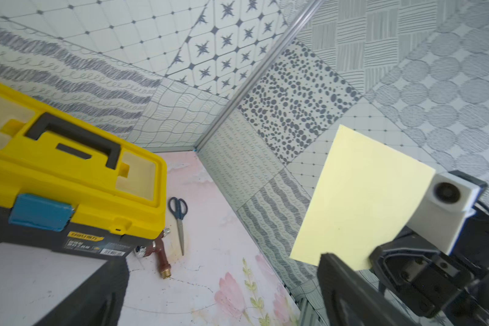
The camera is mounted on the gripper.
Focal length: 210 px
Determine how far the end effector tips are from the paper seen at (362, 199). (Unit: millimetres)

~154 mm

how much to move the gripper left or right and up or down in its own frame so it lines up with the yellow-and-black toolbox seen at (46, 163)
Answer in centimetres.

left by 25.1 cm, then down by 5.8 cm

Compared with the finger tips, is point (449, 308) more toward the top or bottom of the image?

bottom

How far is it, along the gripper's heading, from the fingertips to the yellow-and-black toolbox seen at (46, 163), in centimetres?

~19.0 cm

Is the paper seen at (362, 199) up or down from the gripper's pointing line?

down

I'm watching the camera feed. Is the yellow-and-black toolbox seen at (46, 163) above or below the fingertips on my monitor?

above

